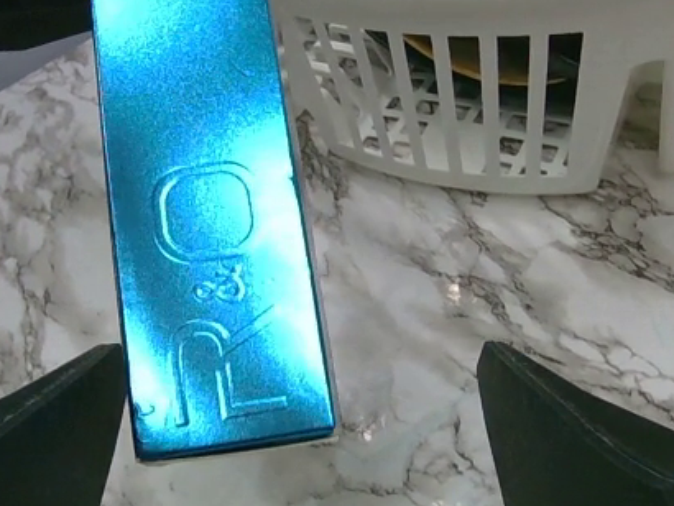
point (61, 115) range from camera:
0.557 m.
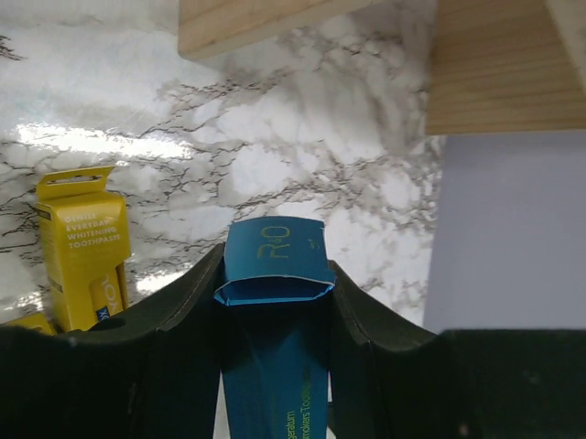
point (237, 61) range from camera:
0.275 m.
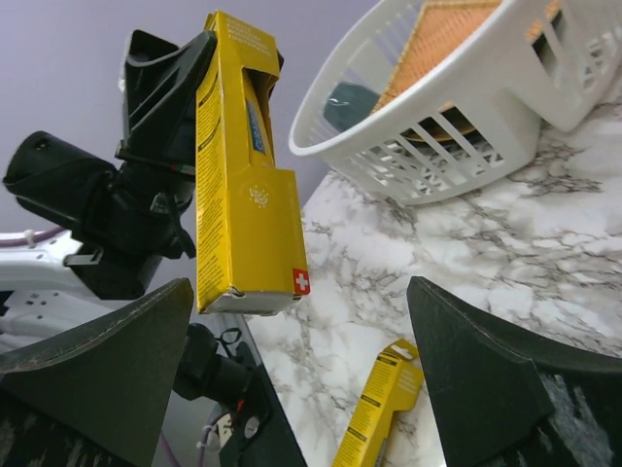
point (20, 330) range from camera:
0.460 m.
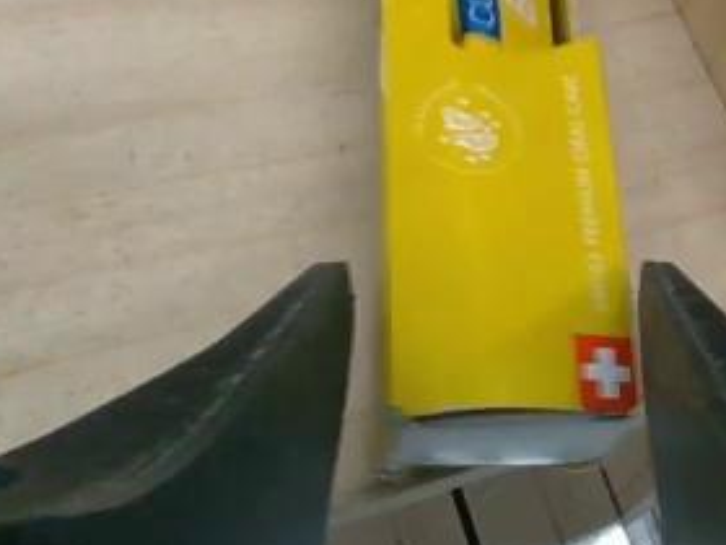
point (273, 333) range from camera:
0.117 m.
